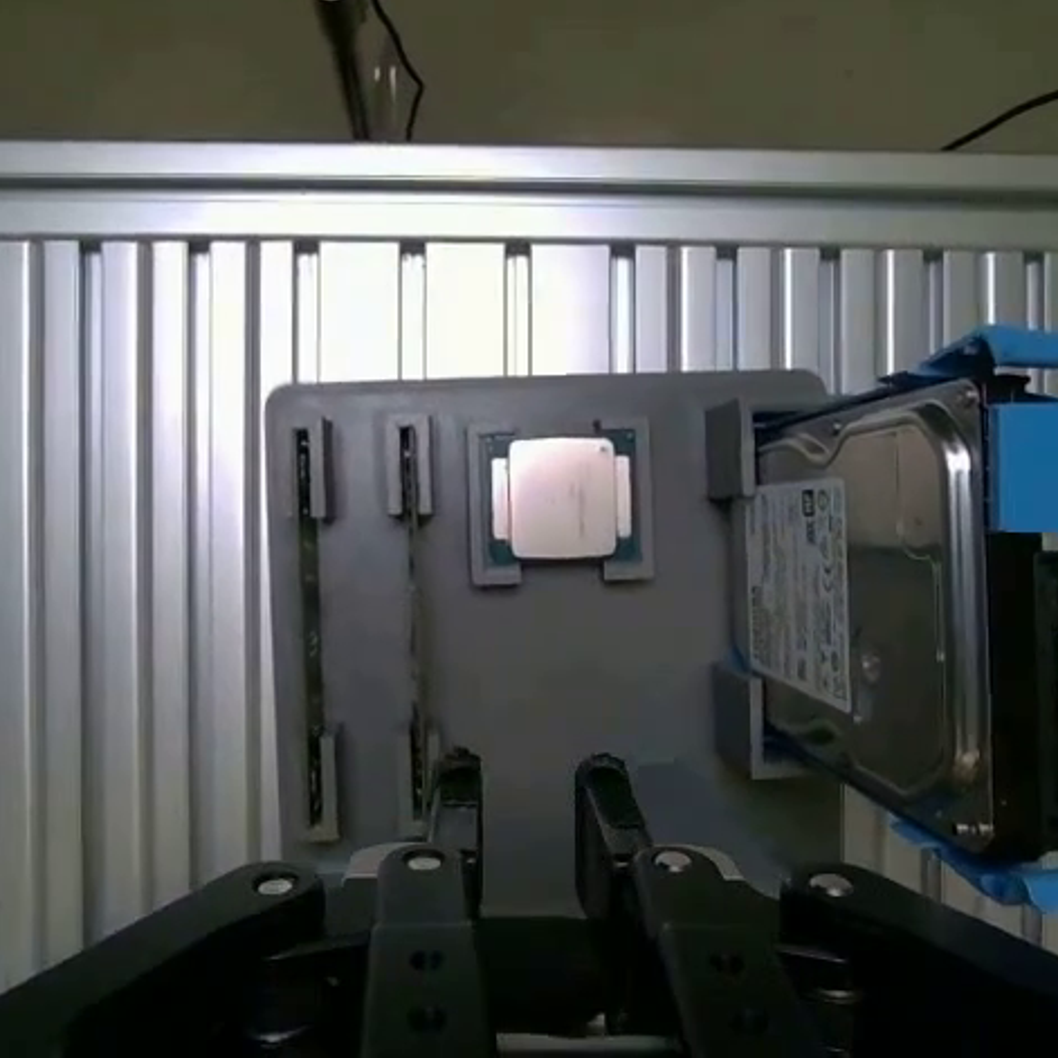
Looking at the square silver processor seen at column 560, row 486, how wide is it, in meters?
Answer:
0.048 m
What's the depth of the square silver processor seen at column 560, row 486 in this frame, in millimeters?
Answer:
309 mm
